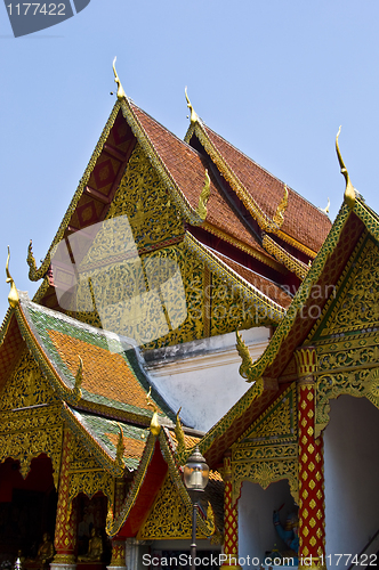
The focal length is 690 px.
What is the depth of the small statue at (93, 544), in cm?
750.2
